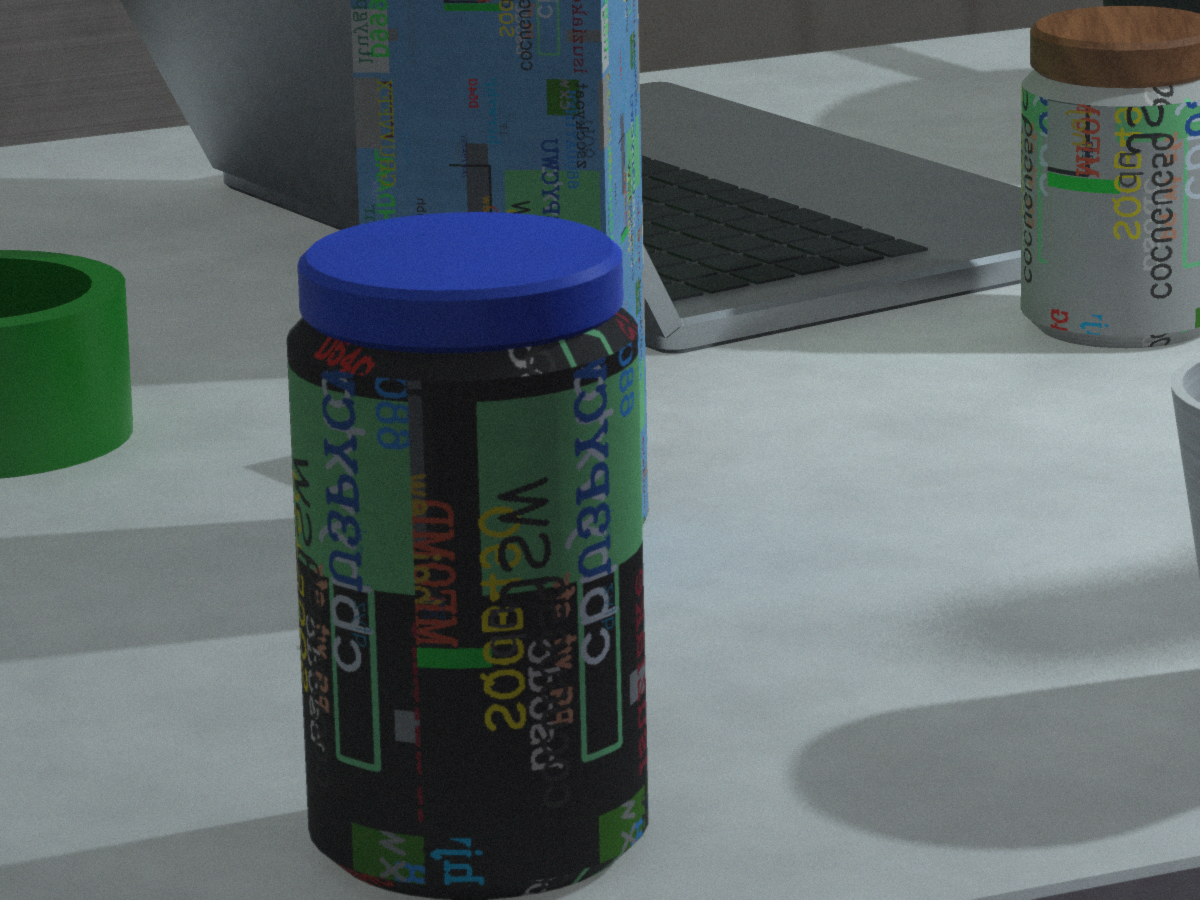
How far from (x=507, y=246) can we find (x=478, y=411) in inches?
2.04

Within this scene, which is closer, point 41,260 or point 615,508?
point 615,508

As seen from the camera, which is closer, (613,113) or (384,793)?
(384,793)

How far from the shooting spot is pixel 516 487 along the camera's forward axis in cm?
108.3

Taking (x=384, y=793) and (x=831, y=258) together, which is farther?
(x=831, y=258)

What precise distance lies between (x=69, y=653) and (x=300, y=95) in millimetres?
429

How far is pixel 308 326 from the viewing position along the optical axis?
110.3 cm

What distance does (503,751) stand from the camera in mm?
1100

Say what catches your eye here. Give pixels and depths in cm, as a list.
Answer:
- jar (469, 553): 108.5 cm

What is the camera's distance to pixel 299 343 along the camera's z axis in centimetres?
110.1

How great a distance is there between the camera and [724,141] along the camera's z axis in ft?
5.91

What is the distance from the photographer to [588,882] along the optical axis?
1126mm

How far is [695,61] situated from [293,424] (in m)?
4.08

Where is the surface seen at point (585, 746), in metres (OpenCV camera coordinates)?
(-0.003, 0.070, 1.110)

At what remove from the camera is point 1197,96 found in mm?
1536

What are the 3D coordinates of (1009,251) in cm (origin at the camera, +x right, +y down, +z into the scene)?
(14.2, -6.9, 163.5)

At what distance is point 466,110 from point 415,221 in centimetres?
16.4

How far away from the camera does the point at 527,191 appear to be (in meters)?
1.30
